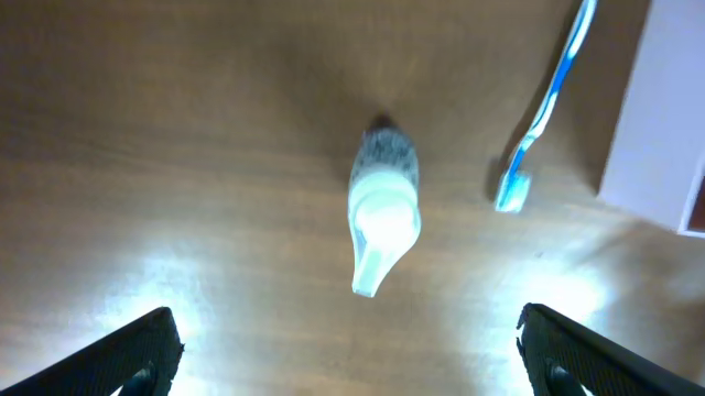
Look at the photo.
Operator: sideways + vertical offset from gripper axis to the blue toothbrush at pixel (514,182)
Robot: Right 14cm / down 6cm.
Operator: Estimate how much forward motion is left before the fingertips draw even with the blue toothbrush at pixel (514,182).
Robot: 23cm.
